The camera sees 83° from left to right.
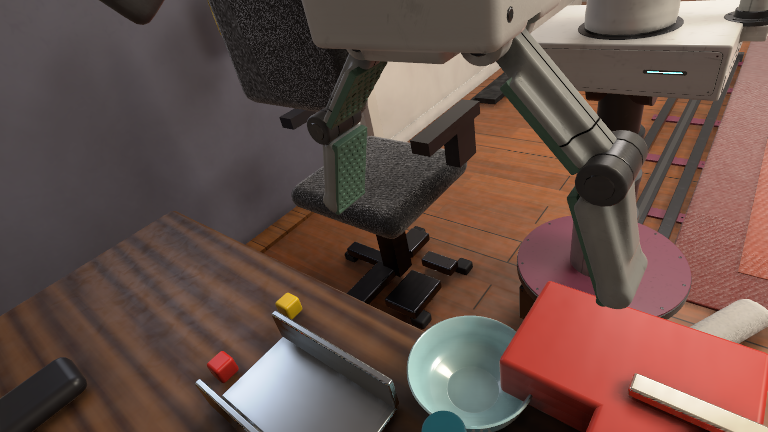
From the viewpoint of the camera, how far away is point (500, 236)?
1.88m

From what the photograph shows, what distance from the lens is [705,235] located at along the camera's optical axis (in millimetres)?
1647

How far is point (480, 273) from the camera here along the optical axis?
5.649ft

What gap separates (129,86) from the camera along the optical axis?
157.2 centimetres

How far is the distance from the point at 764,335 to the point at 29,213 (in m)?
2.35

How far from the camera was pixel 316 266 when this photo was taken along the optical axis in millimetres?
1941

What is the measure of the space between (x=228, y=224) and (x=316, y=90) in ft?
3.94

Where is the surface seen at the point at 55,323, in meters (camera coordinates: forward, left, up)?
(0.793, 0.603, -0.197)

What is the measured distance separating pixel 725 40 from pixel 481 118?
6.974ft

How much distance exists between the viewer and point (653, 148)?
2.20 m

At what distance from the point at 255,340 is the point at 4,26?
4.377ft

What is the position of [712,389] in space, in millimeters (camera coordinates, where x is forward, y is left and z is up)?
(401, -305, -161)

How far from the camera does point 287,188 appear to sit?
2.27m

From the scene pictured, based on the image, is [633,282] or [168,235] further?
[168,235]

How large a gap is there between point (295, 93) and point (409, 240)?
913 mm

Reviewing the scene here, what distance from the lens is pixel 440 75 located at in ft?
9.51

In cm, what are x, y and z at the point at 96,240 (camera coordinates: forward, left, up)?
(161.4, 107.3, -9.1)

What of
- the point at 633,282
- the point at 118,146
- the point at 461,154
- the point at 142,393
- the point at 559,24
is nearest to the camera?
the point at 633,282

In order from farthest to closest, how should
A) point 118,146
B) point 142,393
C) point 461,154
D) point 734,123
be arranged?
point 734,123 > point 118,146 > point 461,154 > point 142,393

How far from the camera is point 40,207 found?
1.45 m

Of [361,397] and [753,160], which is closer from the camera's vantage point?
[361,397]

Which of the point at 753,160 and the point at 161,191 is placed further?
the point at 753,160

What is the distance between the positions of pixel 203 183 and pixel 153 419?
56.95 inches
